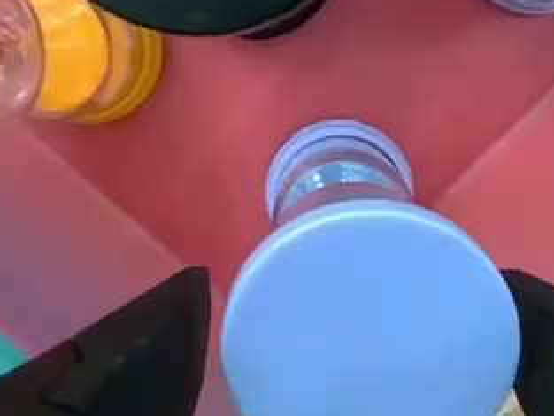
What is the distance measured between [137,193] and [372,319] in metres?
0.123

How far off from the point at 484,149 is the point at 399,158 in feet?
0.091

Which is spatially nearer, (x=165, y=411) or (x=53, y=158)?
(x=165, y=411)

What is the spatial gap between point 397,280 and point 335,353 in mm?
13

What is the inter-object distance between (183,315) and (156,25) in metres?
0.043

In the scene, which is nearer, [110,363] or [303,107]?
[110,363]

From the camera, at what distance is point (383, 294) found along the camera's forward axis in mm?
78

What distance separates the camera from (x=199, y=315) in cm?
9.7

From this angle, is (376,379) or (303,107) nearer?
(376,379)

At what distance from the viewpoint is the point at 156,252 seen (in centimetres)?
18.4

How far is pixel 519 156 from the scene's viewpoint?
0.547 ft

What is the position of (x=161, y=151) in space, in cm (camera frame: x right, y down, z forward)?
(-3.6, -1.8, 18.1)

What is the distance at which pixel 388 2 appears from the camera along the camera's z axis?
165 mm

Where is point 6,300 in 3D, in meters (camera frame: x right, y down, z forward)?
(-0.059, 0.020, 0.128)

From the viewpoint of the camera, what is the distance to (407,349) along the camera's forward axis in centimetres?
7.9

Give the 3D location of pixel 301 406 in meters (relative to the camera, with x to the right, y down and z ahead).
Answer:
(0.004, 0.028, 0.082)

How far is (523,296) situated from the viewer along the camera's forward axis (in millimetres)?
92

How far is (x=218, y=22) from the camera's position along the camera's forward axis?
7.3 cm

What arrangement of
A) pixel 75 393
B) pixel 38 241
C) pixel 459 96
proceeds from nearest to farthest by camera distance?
pixel 75 393, pixel 38 241, pixel 459 96

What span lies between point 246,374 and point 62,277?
81 millimetres

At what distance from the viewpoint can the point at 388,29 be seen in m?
0.167

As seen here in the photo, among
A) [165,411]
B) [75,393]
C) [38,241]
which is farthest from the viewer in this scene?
[38,241]
